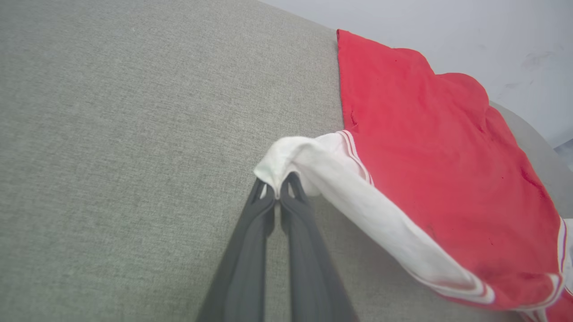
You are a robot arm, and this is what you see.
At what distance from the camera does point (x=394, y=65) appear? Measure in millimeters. 344 millimeters
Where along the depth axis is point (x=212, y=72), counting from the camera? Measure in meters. 0.217 meters
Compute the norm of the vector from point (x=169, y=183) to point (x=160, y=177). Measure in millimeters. 8 millimeters
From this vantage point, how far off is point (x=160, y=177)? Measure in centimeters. 15.1 centimeters
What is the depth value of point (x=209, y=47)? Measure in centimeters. 24.0 centimeters
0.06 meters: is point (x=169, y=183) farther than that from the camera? Yes
